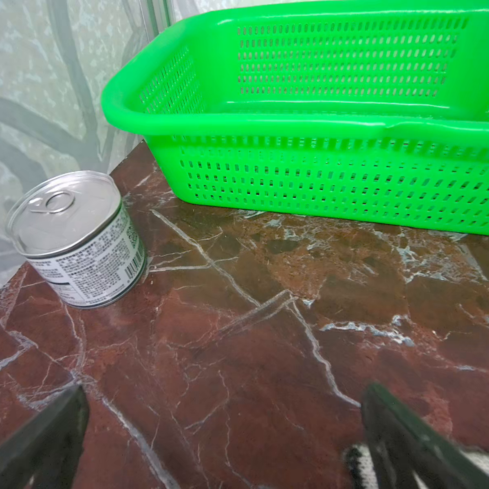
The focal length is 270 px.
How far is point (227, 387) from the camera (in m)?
0.163
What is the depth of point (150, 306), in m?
0.202
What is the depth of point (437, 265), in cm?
20.2
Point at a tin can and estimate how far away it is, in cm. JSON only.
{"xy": [68, 226], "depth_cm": 17.4}
